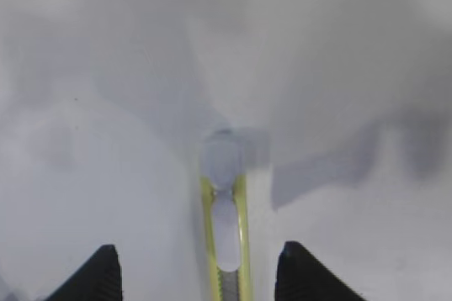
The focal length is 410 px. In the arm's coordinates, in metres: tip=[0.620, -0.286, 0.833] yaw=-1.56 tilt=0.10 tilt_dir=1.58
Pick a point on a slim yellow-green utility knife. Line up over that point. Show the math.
Slim yellow-green utility knife: at (223, 164)
Spot straight below the gripper: (200, 215)
Offset right in the picture ≈ 0.007 m
Offset up in the picture ≈ 0.019 m
Picture right, in the arm's axes = (cos(yaw), sin(yaw)) = (cos(-1.56), sin(-1.56)) = (0.011, -1.000)
Picture up, in the arm's axes = (-sin(yaw), cos(yaw)) = (1.000, 0.011)
Move = offset right × picture right + offset up × picture up = 0.007 × (0.011, -1.000) + 0.019 × (1.000, 0.011) = (0.019, -0.007) m
Goal = tip + move = (0.620, -0.286) + (0.019, -0.007) = (0.639, -0.293) m
Distance to move = √(0.019² + (-0.007)²) = 0.02025 m
Lined up to begin with (within 0.02 m)? 0.02025 ≥ 0.02, so no
